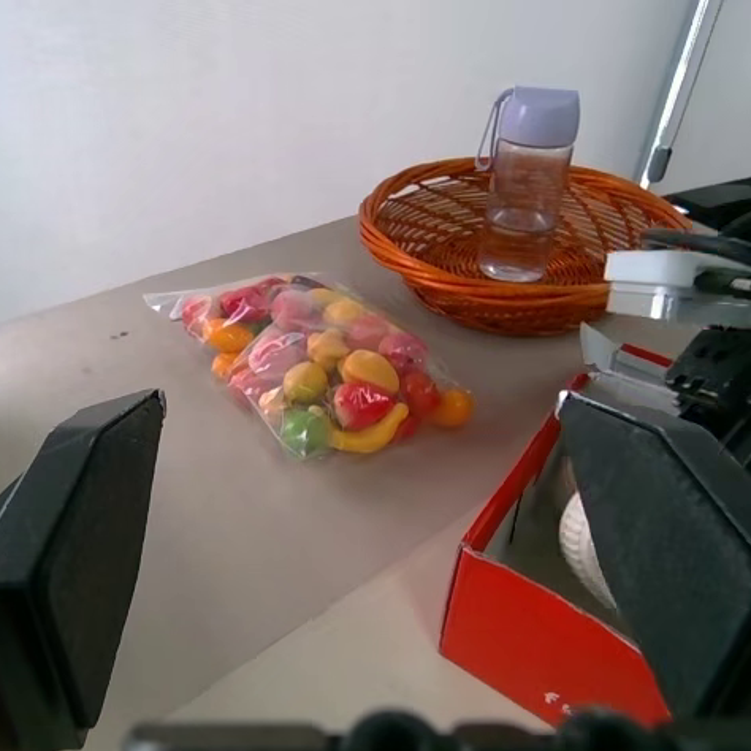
**Question:** Verify: width of the lid at (539, 118) > 130 millimeters?
**Answer:** No.

**Question:** closest to cam between the lid at (539, 118) and the round orange basket at (423, 217)?
**Answer:** lid

